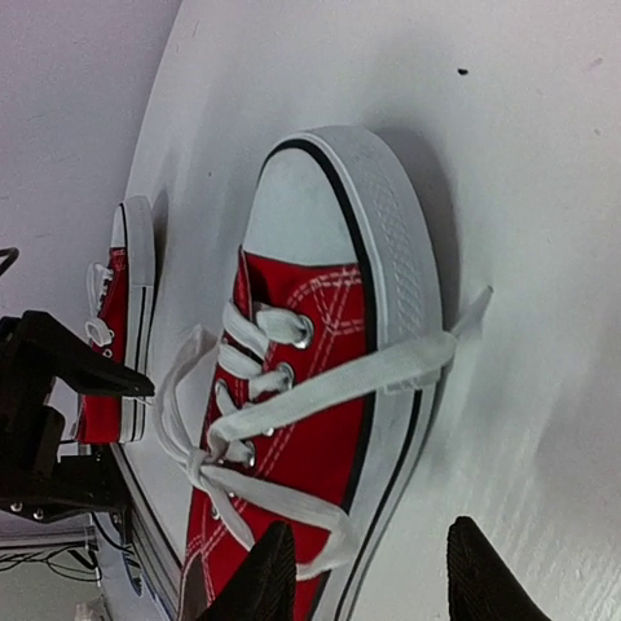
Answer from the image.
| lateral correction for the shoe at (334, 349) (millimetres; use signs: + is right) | -13 |
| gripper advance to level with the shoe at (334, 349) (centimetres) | 5.2 |
